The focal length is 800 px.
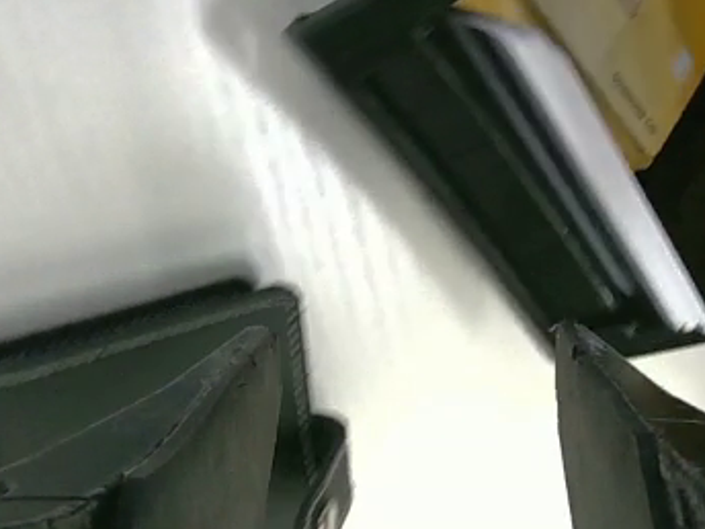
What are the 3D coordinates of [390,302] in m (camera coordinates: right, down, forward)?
(0.011, 0.010, 0.221)

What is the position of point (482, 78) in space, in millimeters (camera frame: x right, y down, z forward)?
(26, -36, 155)

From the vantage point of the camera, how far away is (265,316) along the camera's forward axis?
191 mm

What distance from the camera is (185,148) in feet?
0.60

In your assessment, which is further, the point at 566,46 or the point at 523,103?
the point at 566,46

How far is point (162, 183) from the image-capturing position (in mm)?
185

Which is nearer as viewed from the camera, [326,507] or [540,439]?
[326,507]

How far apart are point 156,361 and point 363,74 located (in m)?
0.08

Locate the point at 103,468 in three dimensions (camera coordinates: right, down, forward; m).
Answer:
(-0.025, 0.021, 0.084)

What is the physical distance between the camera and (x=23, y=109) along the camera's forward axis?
0.551 ft

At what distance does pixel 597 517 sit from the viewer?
0.11m

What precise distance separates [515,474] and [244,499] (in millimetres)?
160

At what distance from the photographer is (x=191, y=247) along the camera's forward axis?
0.19 meters

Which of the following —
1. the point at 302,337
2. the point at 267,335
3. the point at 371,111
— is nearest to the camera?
the point at 267,335

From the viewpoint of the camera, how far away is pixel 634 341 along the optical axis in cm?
19.7

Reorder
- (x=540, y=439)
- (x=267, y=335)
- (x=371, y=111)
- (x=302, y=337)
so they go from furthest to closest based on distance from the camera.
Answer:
1. (x=540, y=439)
2. (x=302, y=337)
3. (x=371, y=111)
4. (x=267, y=335)

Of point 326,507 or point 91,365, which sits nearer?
point 91,365

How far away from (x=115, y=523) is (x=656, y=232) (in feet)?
0.41

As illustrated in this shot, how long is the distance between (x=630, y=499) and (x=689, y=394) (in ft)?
0.73

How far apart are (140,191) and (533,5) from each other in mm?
103

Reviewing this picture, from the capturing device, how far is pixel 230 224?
0.638ft

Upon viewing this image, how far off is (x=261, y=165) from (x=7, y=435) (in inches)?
3.18

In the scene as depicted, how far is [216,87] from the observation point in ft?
0.60
